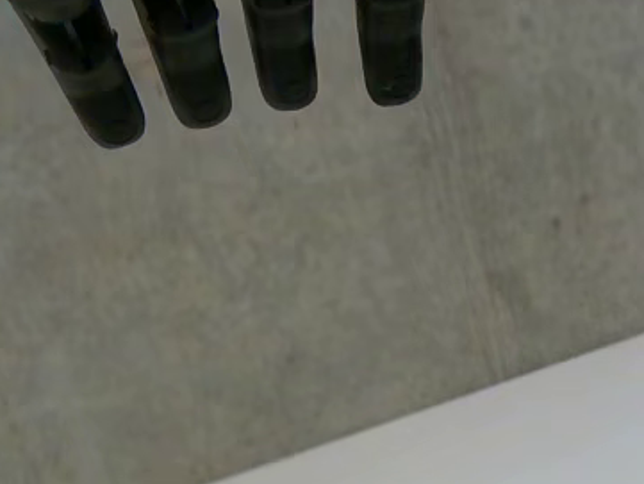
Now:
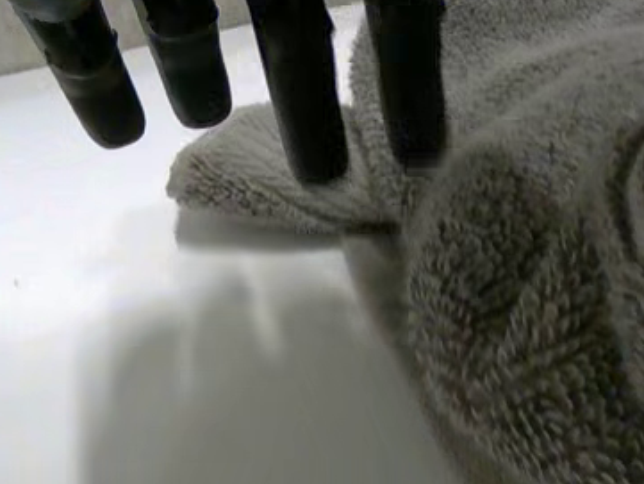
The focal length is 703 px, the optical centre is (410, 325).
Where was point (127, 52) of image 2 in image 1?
[440, 409]
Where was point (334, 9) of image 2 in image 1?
[611, 349]
